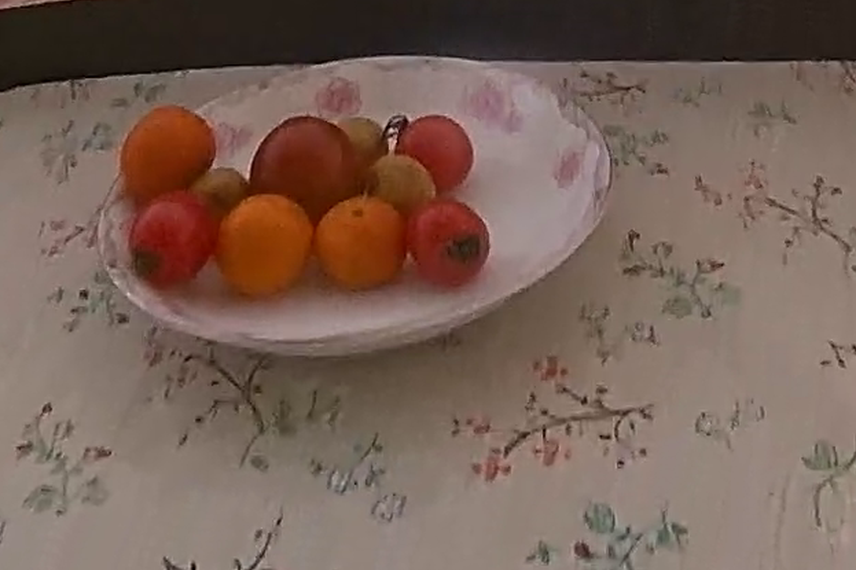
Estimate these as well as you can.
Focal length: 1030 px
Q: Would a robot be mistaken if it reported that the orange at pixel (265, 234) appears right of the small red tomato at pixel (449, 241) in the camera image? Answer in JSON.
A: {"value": "yes"}
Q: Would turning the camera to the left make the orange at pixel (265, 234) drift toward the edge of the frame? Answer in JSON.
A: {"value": "no"}
